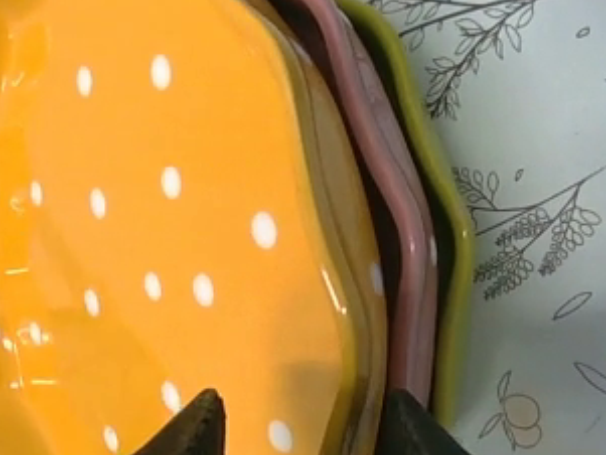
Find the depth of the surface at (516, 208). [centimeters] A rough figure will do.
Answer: Approximately 19 cm.
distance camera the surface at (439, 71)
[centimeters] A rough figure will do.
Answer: The depth is 20 cm.
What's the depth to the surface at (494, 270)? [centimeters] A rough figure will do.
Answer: I'd say 19 cm.
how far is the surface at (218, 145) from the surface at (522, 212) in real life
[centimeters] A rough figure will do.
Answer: Looks like 7 cm.
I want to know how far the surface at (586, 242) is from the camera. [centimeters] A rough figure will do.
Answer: 18 cm.
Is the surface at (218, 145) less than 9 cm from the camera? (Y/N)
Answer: N
